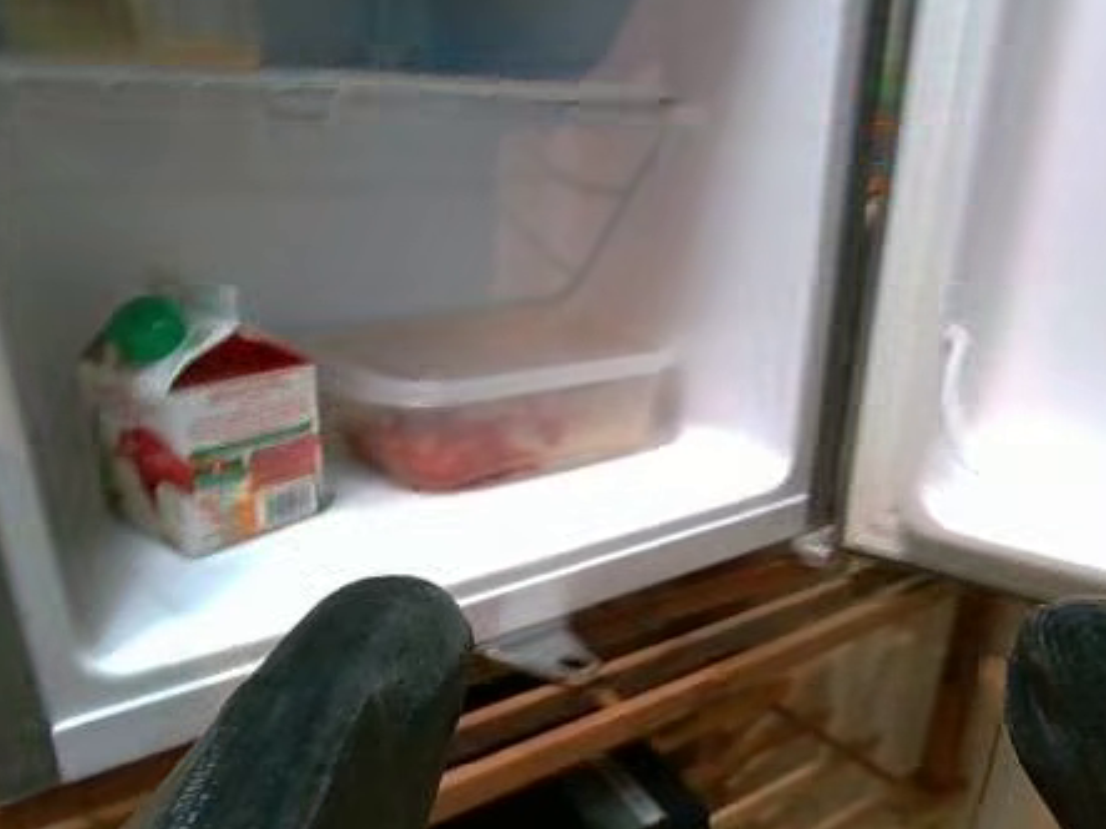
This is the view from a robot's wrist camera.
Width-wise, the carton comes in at 95 millimetres.
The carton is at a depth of 414 millimetres.
